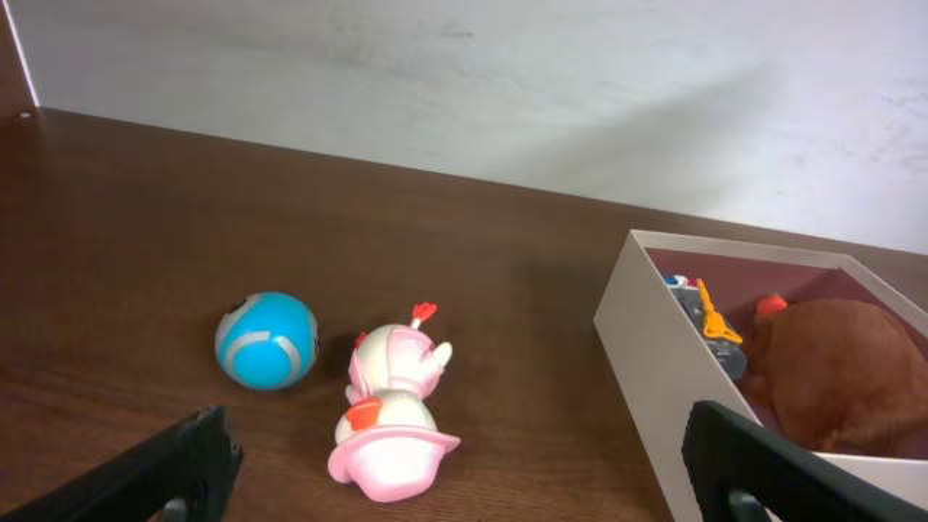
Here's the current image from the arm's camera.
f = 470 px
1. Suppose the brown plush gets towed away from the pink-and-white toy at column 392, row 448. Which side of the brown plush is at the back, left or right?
Left.
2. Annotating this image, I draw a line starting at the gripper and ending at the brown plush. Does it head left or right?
Right.
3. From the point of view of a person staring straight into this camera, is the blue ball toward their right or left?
Right.
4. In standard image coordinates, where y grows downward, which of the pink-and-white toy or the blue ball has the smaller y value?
The blue ball.
